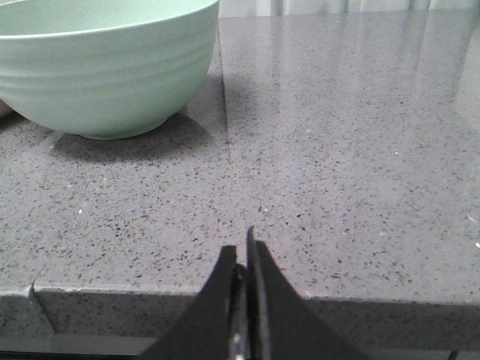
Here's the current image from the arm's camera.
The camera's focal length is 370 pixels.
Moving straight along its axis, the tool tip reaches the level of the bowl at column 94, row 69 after 13.5 cm.
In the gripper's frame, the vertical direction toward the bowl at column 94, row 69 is up.
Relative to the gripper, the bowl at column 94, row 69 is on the left.
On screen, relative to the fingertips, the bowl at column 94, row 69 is higher.
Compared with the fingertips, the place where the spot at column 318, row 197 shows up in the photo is higher.
